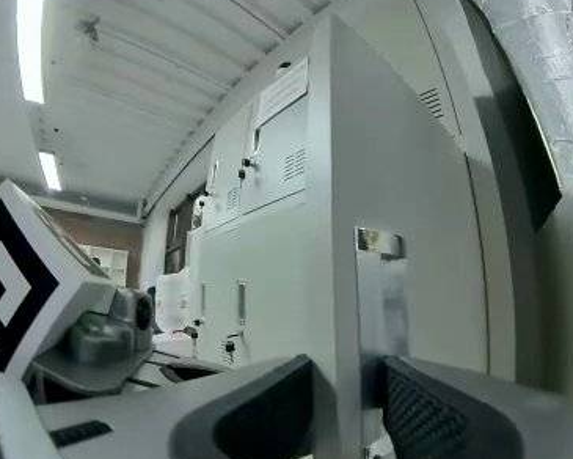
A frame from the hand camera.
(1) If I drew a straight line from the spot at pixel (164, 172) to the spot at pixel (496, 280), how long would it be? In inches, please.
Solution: 164.6 in
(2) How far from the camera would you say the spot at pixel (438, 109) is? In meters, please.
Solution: 0.302 m
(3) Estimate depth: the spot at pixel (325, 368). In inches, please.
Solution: 3.7 in
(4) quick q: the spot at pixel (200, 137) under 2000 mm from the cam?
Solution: no
